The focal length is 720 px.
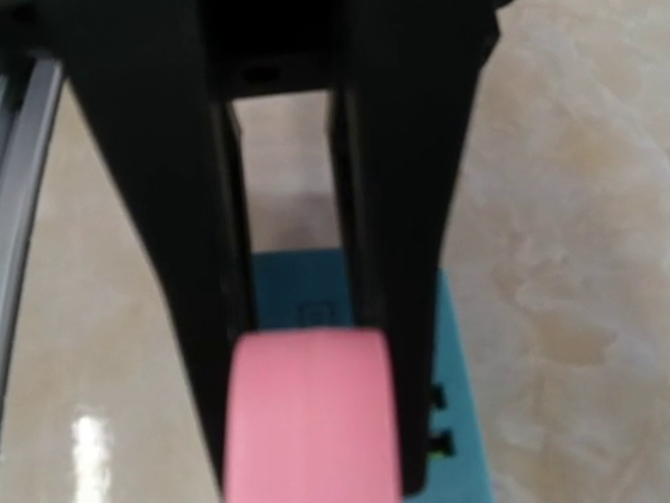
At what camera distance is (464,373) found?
13.8 cm

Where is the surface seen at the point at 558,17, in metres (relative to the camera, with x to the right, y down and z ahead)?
(0.085, -0.088, 0.259)

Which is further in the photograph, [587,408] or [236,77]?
[587,408]

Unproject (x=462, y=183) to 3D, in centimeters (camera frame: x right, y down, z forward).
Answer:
(3.7, -2.0, 20.7)

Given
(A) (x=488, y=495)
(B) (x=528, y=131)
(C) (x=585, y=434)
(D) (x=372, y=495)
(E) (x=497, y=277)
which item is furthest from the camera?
(B) (x=528, y=131)

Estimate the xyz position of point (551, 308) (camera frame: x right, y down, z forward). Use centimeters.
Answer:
(5.6, 1.5, 18.2)

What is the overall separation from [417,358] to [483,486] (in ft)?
0.156

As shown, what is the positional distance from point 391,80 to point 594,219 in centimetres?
13.9

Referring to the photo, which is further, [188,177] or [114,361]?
[114,361]

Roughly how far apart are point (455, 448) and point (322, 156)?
4.28 inches

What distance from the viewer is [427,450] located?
93mm

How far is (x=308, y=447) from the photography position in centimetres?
6.9

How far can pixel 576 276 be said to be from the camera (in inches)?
7.43

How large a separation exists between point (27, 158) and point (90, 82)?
14.6 centimetres

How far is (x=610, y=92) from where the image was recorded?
0.770 feet

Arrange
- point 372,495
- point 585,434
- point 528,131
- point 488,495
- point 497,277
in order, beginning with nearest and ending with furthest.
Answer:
point 372,495 → point 488,495 → point 585,434 → point 497,277 → point 528,131

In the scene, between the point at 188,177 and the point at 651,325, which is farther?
the point at 651,325

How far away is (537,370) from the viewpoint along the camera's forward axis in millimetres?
171

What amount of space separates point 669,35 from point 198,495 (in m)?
0.235

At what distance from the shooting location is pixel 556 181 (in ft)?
0.685

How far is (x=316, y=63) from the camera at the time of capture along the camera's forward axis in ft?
0.422

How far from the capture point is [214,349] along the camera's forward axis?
0.281 ft
